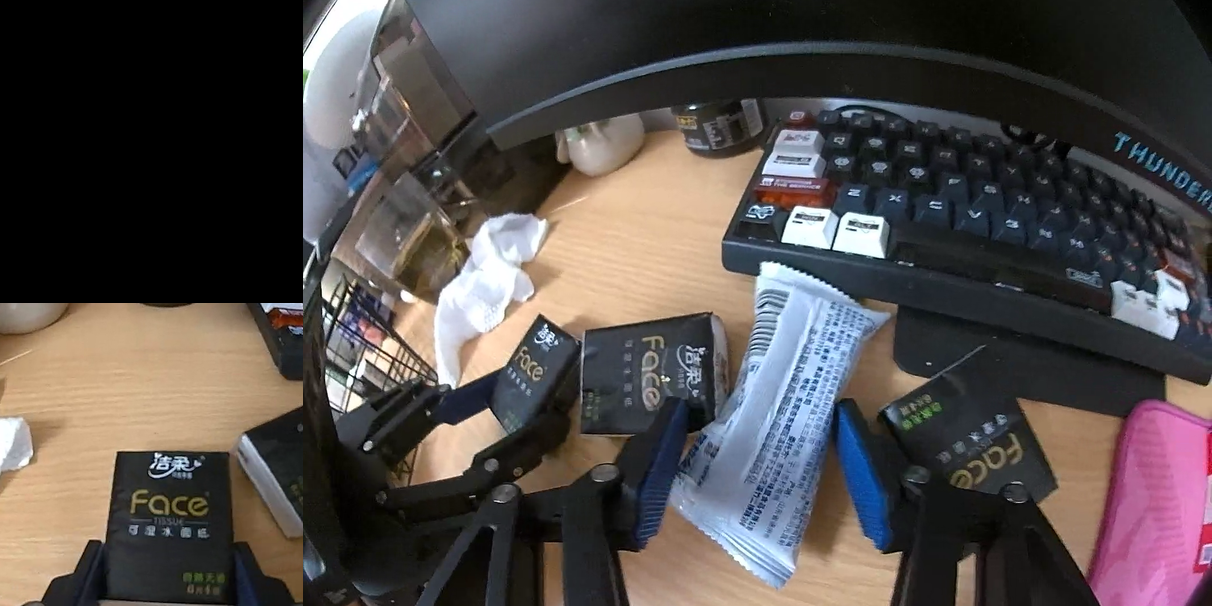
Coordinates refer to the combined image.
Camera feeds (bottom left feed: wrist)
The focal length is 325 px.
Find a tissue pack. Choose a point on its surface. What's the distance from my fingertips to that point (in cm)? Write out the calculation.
Where the fingertips would meet: at (163, 548), depth ≈ 13.1 cm
Tissue pack: at (169, 512), depth ≈ 11.8 cm
Forward = object depth - fingertip depth = 11.8 - 13.1 = -1.3 cm
Right of the fingertips ≈ 0.2 cm
Down from the fingertips ≈ -1.7 cm
Total distance = √(forward² + right² + down²) = √((-1.3)² + 0.2² + (-1.7)²) = 2.1 cm
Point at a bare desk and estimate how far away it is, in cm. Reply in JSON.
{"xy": [142, 380], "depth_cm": 18.8}
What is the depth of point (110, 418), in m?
0.171
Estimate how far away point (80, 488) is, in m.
0.147
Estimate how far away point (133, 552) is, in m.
0.110
